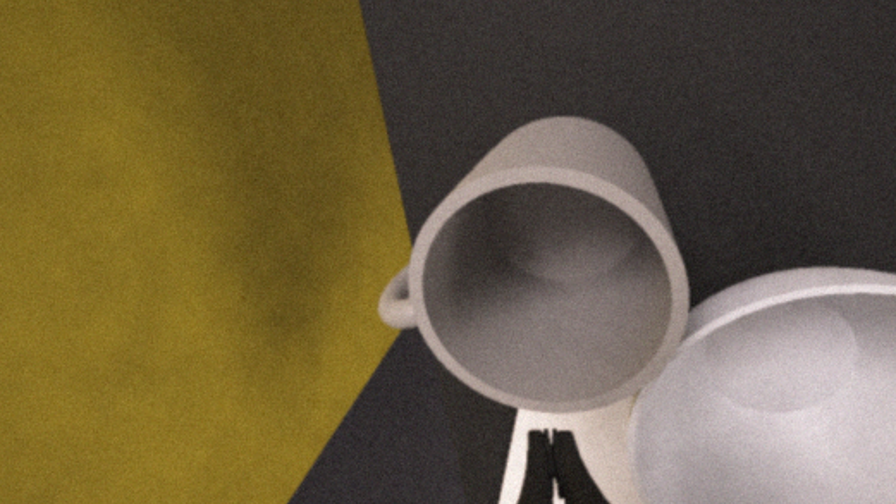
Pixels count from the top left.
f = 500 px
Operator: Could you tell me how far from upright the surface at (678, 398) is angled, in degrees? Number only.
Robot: 40
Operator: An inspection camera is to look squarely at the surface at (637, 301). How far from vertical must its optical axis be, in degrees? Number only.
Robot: 89
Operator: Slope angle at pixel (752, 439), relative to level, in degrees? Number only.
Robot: 47
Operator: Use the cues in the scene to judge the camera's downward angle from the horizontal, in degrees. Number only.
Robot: 60
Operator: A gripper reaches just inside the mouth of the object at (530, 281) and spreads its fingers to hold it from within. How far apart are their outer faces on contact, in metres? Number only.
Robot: 0.07
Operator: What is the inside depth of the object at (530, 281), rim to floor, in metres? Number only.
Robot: 0.08
